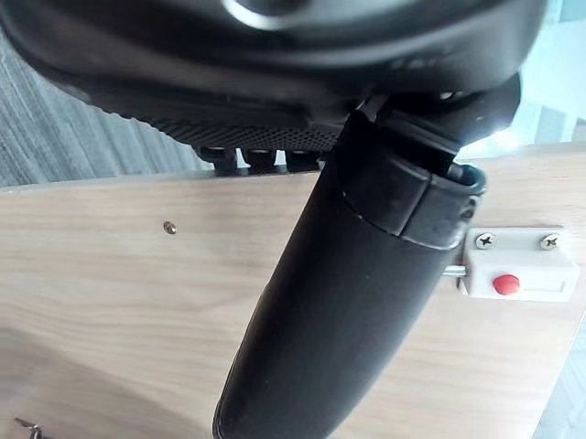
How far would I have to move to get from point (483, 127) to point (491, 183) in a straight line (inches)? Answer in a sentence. The Euclidean distance from point (483, 127) to point (491, 183) measures 3.1 inches.
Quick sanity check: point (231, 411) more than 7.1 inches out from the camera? No.
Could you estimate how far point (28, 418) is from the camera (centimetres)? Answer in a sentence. From the lens, point (28, 418) is about 46.8 centimetres away.
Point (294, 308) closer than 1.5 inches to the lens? No.
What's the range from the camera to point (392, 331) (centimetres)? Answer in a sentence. Along the camera's viewing axis, point (392, 331) is 6.2 centimetres out.
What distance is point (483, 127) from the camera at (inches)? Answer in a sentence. Looking through the camera, point (483, 127) is about 2.3 inches away.
